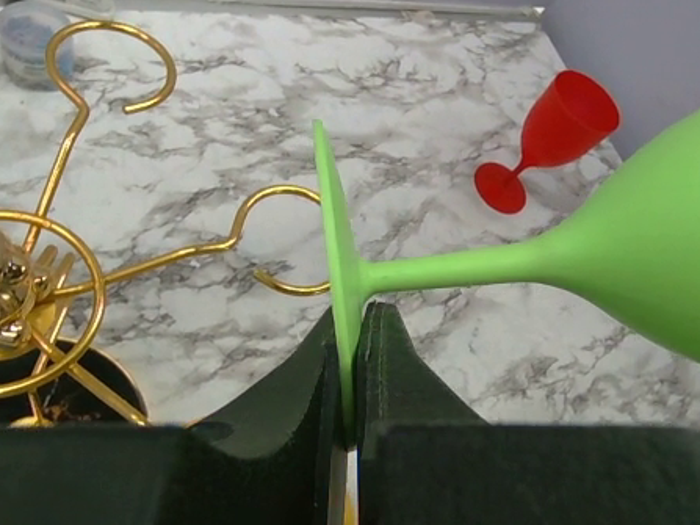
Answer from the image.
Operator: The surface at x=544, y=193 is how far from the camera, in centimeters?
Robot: 77.4
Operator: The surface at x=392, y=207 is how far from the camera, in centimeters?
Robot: 67.0
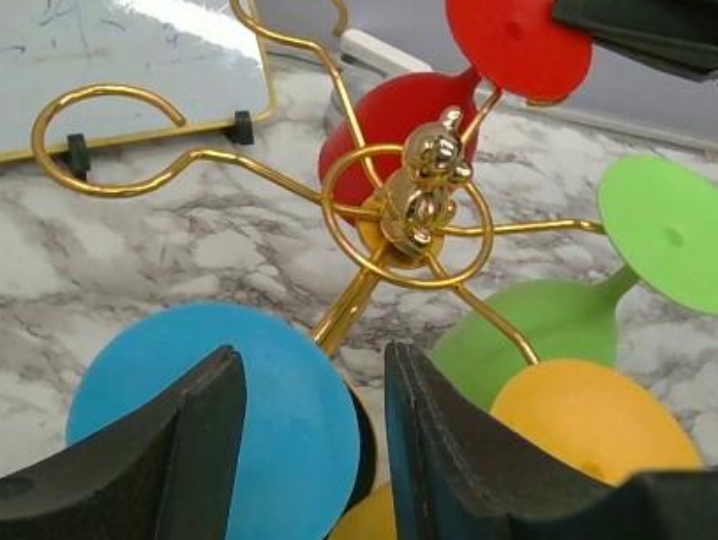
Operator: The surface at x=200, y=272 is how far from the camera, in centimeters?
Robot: 55.6
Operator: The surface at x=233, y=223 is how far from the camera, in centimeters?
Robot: 59.3
